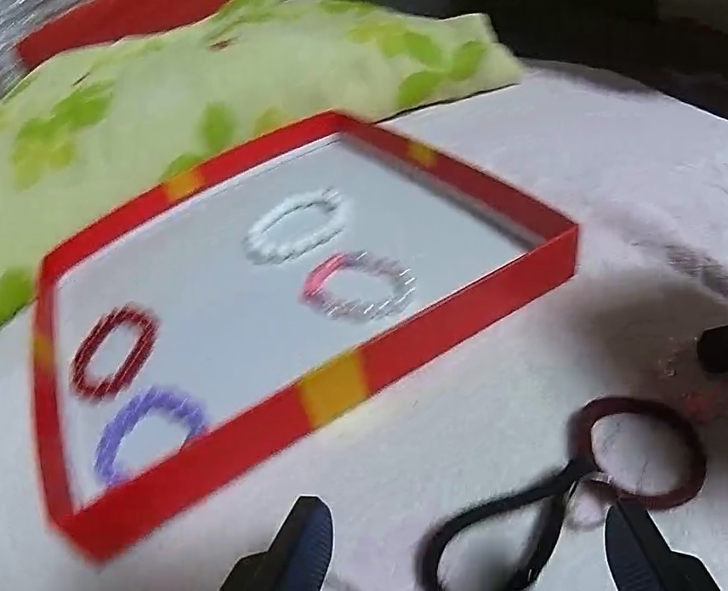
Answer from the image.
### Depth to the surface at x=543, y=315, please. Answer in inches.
9.1 inches

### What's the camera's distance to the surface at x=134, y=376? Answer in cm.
25.0 centimetres

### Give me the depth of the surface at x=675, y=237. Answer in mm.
266 millimetres

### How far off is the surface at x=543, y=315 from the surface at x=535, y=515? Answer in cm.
10.3 centimetres

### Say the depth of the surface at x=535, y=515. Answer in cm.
15.7 centimetres

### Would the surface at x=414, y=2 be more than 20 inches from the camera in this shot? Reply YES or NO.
YES

